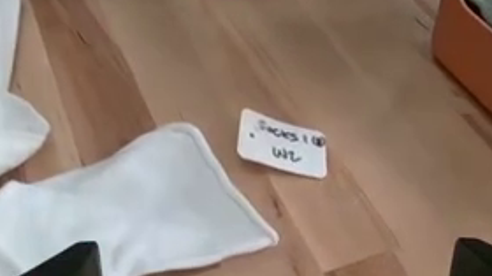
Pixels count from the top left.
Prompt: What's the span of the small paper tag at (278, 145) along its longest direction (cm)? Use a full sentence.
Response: The overall length of the small paper tag at (278, 145) works out to 4.9 cm.

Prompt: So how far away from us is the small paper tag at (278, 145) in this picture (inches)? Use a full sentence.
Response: The small paper tag at (278, 145) sits 12.1 in from the camera.

